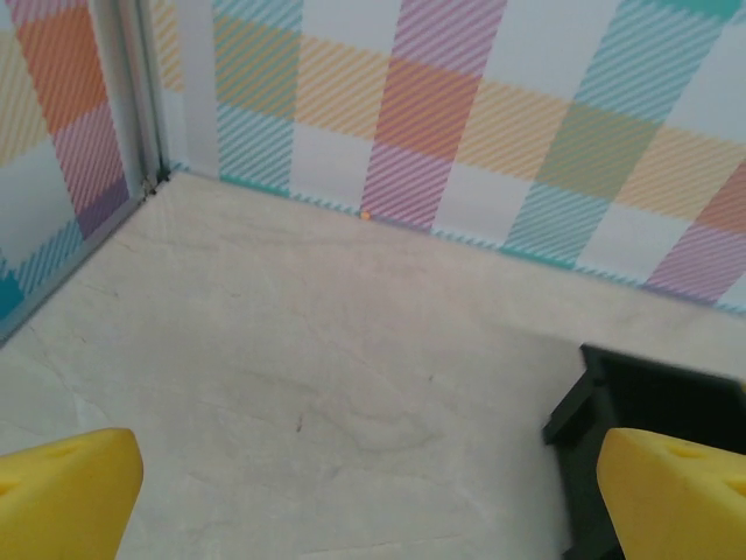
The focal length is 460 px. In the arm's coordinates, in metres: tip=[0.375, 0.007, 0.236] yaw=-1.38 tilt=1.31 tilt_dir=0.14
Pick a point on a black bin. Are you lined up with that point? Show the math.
Black bin: at (653, 391)
Spot straight below the gripper: below the image
Error right in the image ≈ 0.239 m
Error up in the image ≈ 0.146 m
Image right, in the arm's axes = (cos(yaw), sin(yaw)) = (cos(-1.38), sin(-1.38)) = (0.190, -0.982)
Image up, in the arm's axes = (-sin(yaw), cos(yaw)) = (0.982, 0.190)
Move = error right * image right + error up * image up = 0.239 * (0.190, -0.982) + 0.146 * (0.982, 0.190) = (0.189, -0.207) m
Goal = tip + move = (0.375, 0.007) + (0.189, -0.207) = (0.564, -0.200) m
Distance to move = sqrt(0.189^2 + (-0.207)^2) = 0.280 m
Lined up (within 0.02 m)? 0.280 >= 0.02, so no
